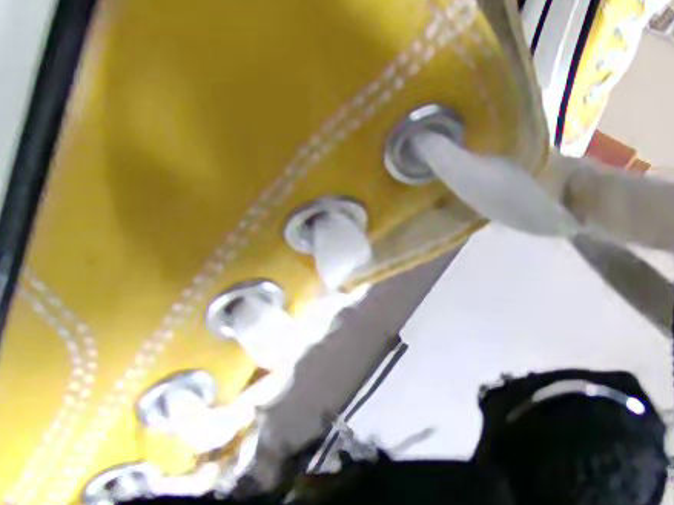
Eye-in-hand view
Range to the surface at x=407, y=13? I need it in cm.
10.1 centimeters from the camera.
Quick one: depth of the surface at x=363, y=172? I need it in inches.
About 4.5 inches from the camera.
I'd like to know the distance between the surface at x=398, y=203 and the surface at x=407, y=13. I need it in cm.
Just about 2.7 centimeters.
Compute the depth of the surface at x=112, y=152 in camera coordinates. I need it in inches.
That's 4.2 inches.
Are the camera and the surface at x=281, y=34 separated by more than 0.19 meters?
No.
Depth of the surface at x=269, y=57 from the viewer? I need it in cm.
10.4 centimeters from the camera.
